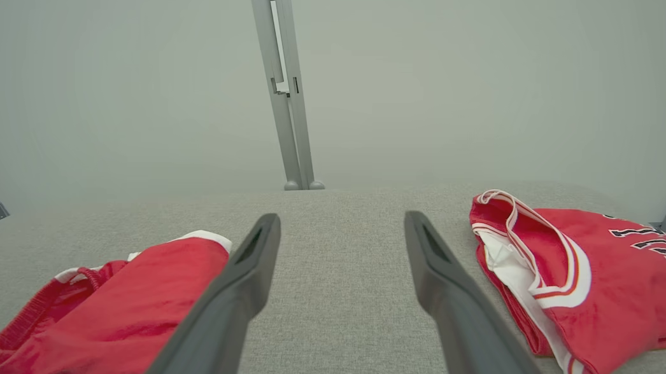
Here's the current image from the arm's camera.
Determine whether the spot at (402, 130) is located at a distance greater than 0.4 meters from the camera.
Yes.
Determine whether the spot at (495, 213) is located at a distance greater than 0.7 meters from the camera.
No.
Determine whether the spot at (35, 126) is located at a distance greater than 0.6 meters from the camera.
Yes.
Determine whether the spot at (93, 70) is located at a distance greater than 1 meter from the camera.
No.
Determine whether the spot at (191, 16) is located at a distance greater than 0.37 meters from the camera.
Yes.
Determine whether the spot at (597, 11) is located at a distance greater than 1 meter from the camera.
No.
Would you say the spot at (665, 362) lies more than 0.36 meters from where the camera is?
No.
Quick check: how far is the spot at (35, 126) from the spot at (93, 70)? Round it.
Roughly 0.27 meters.
